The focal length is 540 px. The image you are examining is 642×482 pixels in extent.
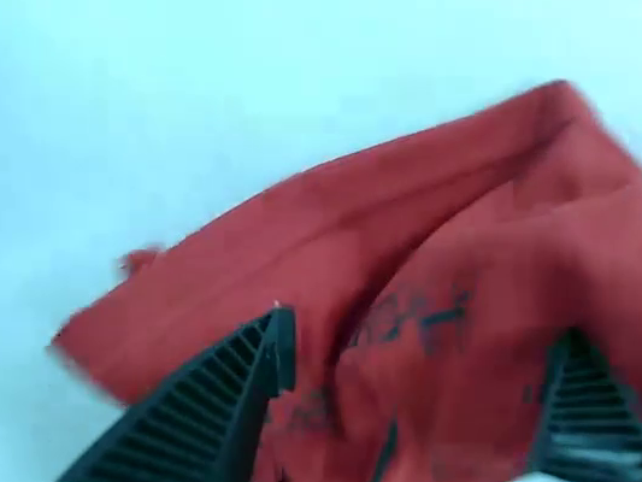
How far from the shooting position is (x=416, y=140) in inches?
6.68

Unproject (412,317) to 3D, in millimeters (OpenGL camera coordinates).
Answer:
(25, -21, -150)

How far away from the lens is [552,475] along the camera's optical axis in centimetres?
8.0

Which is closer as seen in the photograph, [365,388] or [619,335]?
[619,335]

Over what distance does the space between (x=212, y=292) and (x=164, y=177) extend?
0.178 ft

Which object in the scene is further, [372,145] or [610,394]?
[372,145]

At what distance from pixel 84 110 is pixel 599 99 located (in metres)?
0.172

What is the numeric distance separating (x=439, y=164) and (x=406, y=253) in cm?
2.9

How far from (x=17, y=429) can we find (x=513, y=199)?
0.685 ft

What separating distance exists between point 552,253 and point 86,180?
0.510ft

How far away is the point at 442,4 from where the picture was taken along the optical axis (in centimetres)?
17.5

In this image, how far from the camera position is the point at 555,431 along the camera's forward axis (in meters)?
0.090

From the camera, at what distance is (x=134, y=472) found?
3.27 inches

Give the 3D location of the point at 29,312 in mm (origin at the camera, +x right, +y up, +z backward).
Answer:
(-111, -27, -208)

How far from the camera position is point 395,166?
0.170 metres

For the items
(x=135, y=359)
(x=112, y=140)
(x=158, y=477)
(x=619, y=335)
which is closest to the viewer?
(x=158, y=477)

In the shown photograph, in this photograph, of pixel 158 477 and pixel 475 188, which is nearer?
pixel 158 477

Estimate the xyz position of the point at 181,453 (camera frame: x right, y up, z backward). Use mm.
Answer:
(-22, -34, -87)

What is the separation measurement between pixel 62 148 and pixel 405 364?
0.139 m

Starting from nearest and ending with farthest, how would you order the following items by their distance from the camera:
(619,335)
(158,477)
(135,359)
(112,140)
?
1. (158,477)
2. (619,335)
3. (135,359)
4. (112,140)

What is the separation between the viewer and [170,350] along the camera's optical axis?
0.513ft

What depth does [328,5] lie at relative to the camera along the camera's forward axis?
6.97 inches

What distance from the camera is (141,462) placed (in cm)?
8.4
